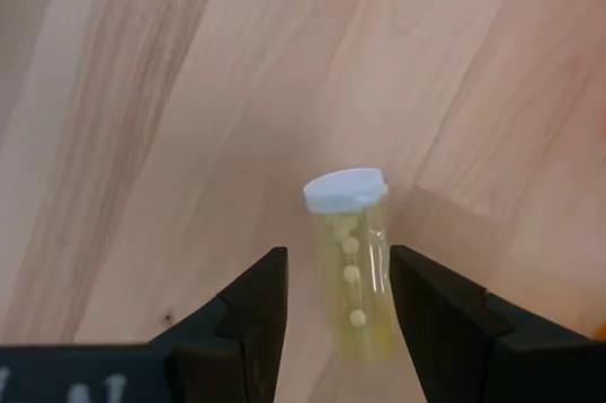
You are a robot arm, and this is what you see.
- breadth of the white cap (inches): 0.6
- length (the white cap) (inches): 1.2
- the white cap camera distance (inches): 5.2
